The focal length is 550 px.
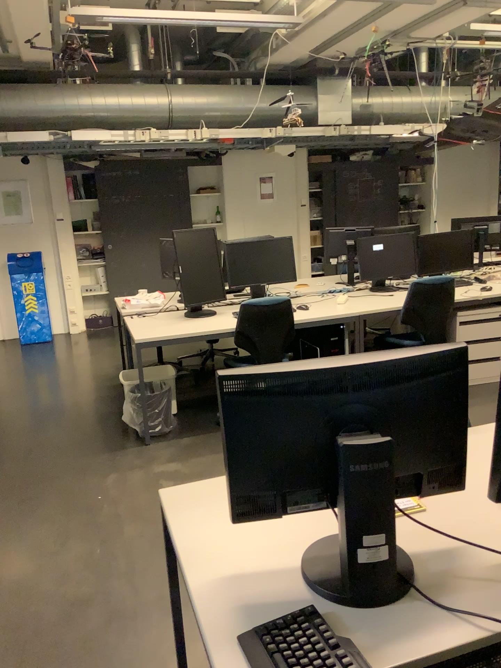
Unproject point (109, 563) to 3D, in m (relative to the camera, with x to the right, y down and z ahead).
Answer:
(-0.62, 1.05, 2.46)

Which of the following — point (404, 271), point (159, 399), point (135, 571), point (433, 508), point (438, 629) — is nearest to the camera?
point (438, 629)

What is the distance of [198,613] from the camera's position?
1.15 m

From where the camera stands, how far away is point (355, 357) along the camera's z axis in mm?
1197

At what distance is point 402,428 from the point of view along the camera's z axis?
3.95 feet

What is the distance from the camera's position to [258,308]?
11.8 ft

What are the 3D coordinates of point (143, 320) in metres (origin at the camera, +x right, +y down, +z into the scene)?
(-0.76, -0.04, 4.00)

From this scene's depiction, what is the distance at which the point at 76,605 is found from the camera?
7.29 feet

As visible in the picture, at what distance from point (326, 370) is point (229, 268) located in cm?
349

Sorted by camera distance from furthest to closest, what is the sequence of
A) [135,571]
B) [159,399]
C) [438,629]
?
[159,399]
[135,571]
[438,629]

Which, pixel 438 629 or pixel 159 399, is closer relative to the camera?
pixel 438 629

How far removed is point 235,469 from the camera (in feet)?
3.91

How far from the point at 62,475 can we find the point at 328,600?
99.4 inches

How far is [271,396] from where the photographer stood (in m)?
1.15

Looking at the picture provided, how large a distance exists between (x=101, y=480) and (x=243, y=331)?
1.23 meters

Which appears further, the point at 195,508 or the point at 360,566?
the point at 195,508

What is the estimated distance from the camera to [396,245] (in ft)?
15.4

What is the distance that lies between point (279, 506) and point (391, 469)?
0.86 feet

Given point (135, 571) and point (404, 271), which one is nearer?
point (135, 571)

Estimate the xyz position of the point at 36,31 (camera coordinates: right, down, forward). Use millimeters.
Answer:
(-1493, -2071, 3887)

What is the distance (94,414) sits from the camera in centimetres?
422

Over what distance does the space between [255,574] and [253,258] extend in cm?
331

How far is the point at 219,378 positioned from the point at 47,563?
184 cm
